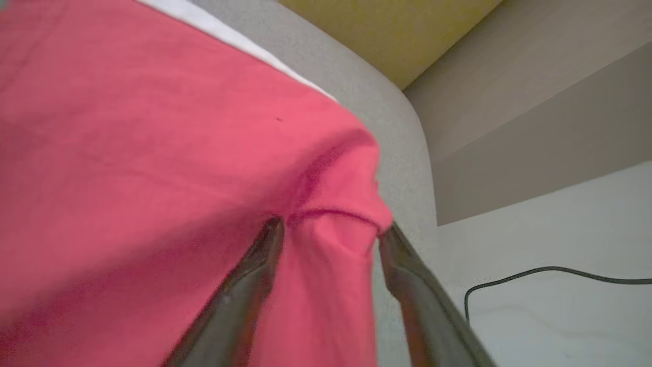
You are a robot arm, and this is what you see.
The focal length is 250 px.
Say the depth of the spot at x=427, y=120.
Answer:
around 0.422 metres
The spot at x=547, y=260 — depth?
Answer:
around 0.425 metres
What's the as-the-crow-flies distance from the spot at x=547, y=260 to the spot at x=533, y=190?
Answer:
around 0.124 metres
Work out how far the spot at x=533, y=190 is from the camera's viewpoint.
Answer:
around 0.440 metres
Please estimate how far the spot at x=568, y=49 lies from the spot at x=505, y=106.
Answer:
around 0.081 metres
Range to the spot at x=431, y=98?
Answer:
around 0.419 metres
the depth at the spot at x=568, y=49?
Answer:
around 0.261 metres
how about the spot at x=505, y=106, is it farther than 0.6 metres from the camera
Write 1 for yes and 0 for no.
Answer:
0
